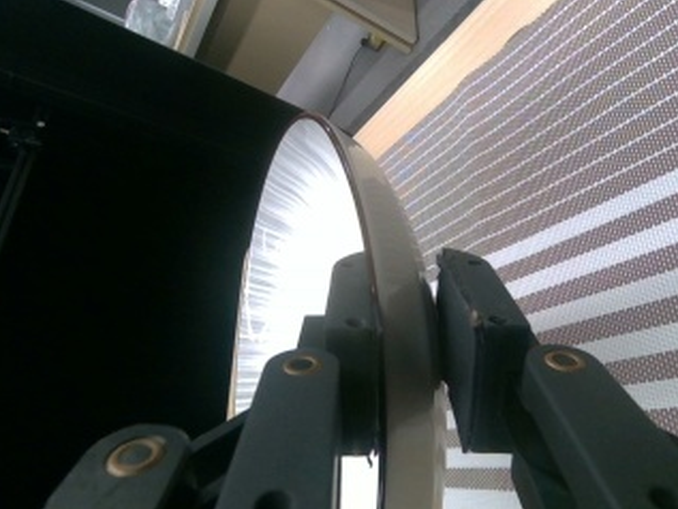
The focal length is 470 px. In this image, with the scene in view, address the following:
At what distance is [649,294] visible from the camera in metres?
0.205

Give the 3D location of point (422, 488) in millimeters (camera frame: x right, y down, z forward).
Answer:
(14, 40, 78)

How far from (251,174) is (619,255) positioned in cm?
146.2

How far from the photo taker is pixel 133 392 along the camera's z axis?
1.312 meters

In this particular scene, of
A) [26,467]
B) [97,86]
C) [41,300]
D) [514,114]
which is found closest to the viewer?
[514,114]

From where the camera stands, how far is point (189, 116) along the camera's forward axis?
1.482 metres

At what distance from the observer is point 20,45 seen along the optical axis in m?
1.308

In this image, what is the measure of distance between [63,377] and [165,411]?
0.277 metres

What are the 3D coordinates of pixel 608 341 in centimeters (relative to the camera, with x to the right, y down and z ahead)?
(13.0, 4.2, 21.7)

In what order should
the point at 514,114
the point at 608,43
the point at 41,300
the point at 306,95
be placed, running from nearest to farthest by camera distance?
the point at 608,43 < the point at 514,114 < the point at 41,300 < the point at 306,95

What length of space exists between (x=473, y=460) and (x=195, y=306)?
131.0cm

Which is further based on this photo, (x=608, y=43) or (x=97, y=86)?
(x=97, y=86)

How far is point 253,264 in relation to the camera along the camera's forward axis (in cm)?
23.6

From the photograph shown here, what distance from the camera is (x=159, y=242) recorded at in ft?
4.811

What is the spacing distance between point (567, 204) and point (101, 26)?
1.458 meters

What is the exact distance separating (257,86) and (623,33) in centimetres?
173.0

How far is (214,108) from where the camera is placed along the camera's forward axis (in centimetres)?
148.6

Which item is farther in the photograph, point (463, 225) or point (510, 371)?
point (463, 225)

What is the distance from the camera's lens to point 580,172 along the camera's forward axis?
250 mm

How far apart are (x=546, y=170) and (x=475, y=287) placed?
0.722ft

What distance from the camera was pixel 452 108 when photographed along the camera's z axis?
367 mm

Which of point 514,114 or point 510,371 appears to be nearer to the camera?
point 510,371

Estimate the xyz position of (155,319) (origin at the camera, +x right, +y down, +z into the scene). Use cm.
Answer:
(-54.0, 19.2, 140.0)
